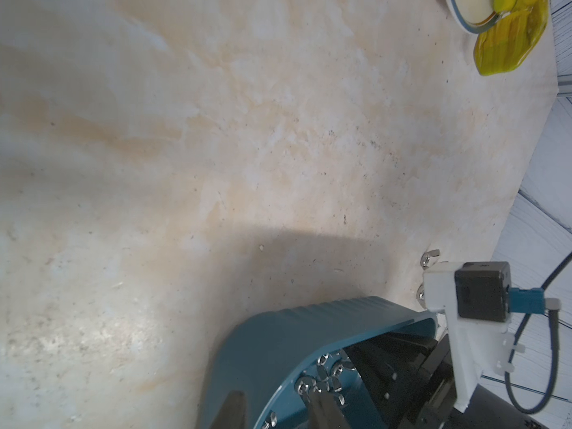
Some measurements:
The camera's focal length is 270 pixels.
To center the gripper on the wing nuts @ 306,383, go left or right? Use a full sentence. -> Relative to the gripper, the wing nuts @ 306,383 is on the right.
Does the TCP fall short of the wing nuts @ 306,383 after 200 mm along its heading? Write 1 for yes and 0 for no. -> 0
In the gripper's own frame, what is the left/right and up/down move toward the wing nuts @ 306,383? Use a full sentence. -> It's 36 mm right and 143 mm down in the gripper's frame.
